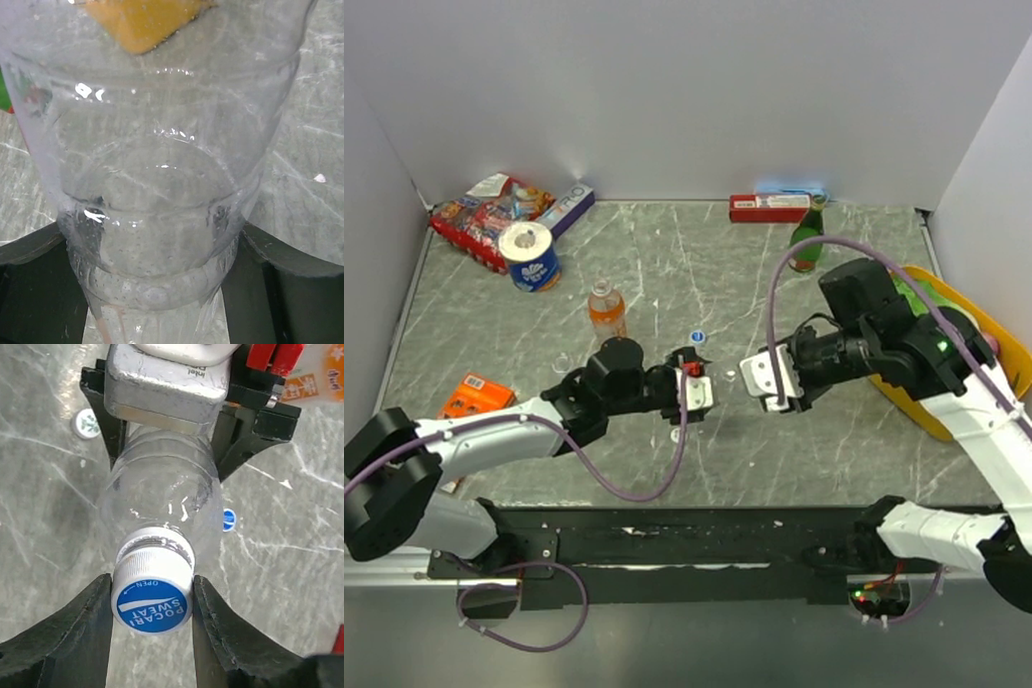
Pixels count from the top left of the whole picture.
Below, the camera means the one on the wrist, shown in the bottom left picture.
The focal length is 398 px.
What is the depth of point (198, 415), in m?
0.140
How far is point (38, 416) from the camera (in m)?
0.391
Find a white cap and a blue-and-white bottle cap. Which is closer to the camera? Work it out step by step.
White cap: pixel (83, 422), depth ≈ 40.5 cm
Blue-and-white bottle cap: pixel (151, 597), depth ≈ 13.5 cm
Comparison: 13.5 < 40.5
Closer: blue-and-white bottle cap
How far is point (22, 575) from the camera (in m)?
0.407
